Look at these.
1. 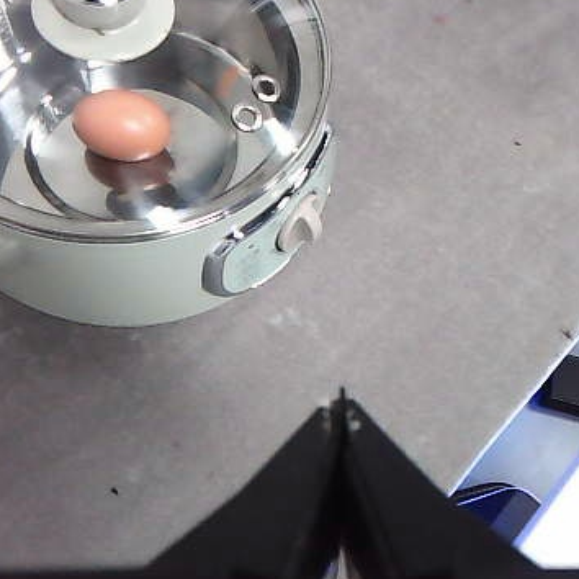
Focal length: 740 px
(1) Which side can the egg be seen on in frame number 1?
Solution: Left.
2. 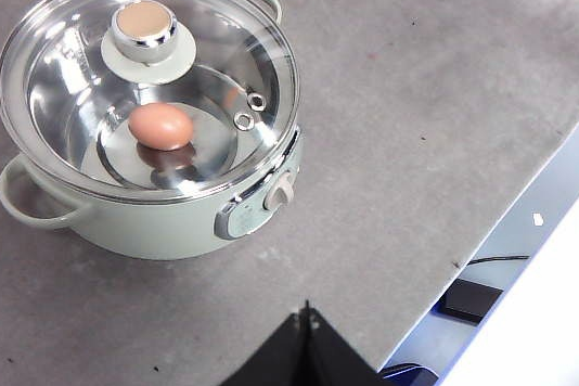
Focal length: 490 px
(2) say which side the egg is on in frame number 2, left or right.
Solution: Left.
